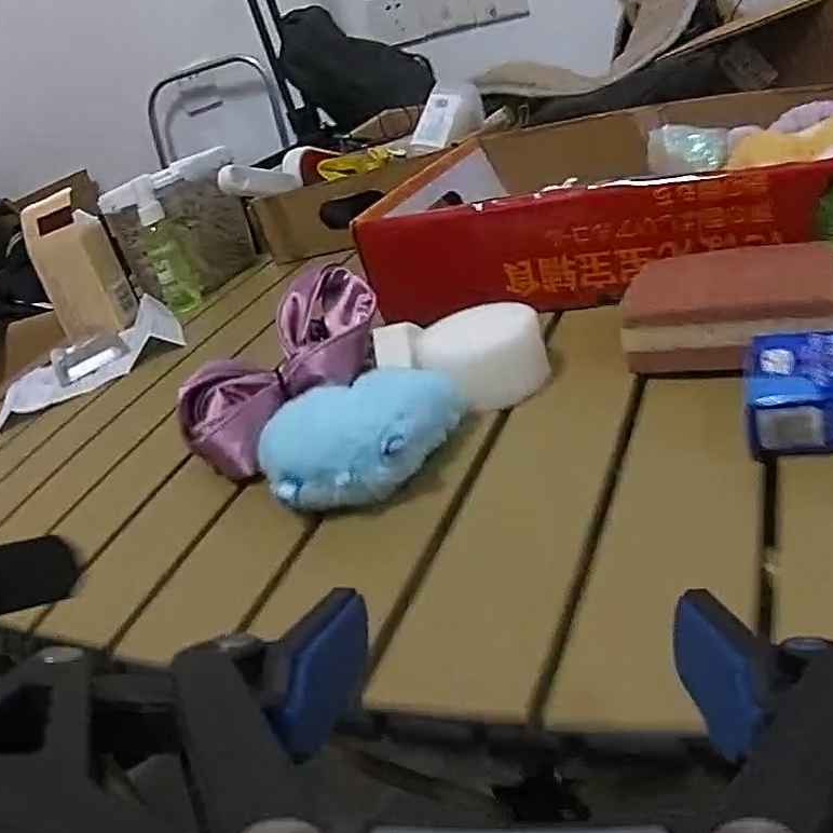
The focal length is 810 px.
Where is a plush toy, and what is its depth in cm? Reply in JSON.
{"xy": [336, 448], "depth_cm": 30.9}
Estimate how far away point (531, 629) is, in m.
0.237
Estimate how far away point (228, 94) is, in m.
1.295
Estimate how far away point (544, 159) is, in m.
0.623
